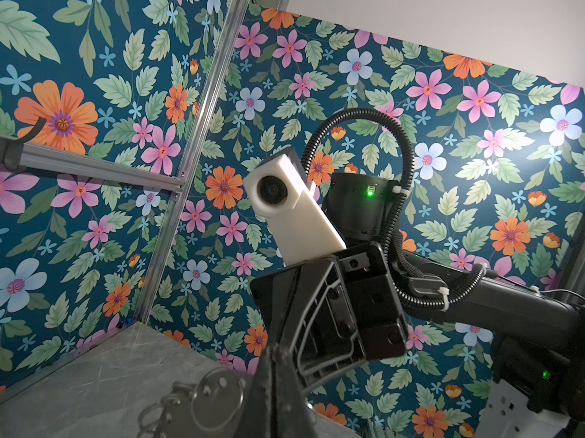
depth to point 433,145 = 66.2 cm.
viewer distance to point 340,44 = 68.3 cm.
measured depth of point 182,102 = 62.2 cm.
